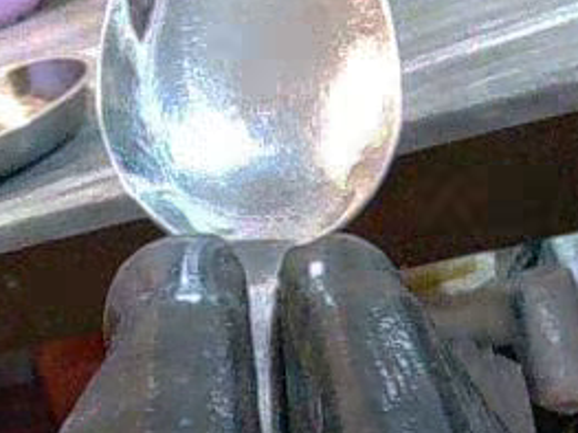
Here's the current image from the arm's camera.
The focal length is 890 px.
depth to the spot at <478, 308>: 38.4 inches
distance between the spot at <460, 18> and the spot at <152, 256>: 16.1 inches
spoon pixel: <247, 49>
